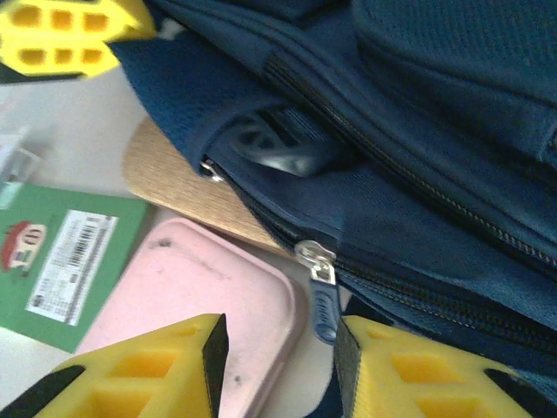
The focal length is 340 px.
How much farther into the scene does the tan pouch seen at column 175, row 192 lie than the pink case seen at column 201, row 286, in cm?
by 2.4 cm
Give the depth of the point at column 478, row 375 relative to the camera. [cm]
It's about 6.1 cm away.
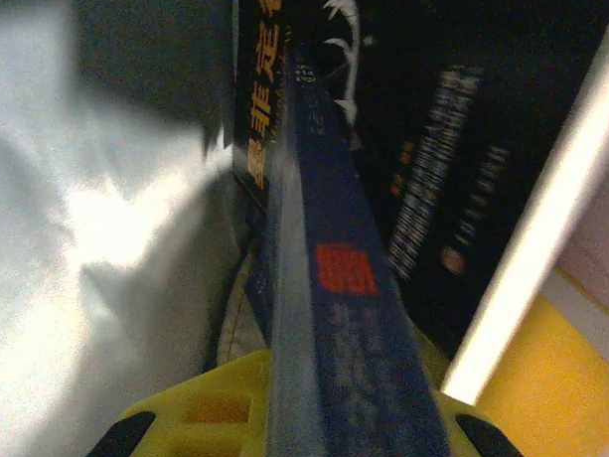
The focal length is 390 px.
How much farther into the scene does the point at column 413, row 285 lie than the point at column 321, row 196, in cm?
by 4.1 cm
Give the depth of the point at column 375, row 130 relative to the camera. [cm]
It's about 12.1 cm away.
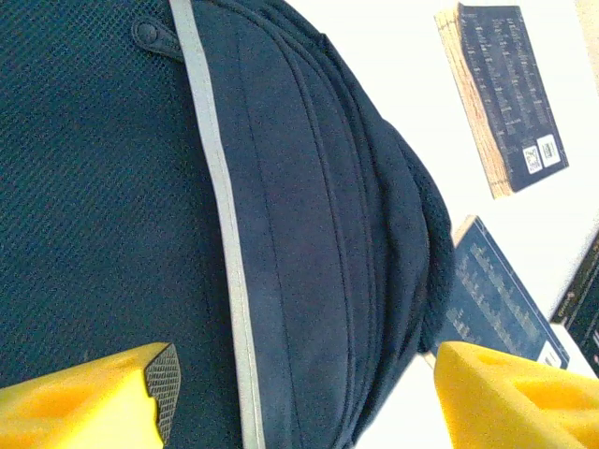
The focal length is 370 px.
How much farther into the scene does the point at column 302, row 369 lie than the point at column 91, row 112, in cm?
by 3.0 cm
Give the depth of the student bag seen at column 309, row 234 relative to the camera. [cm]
It's about 17.1 cm away.
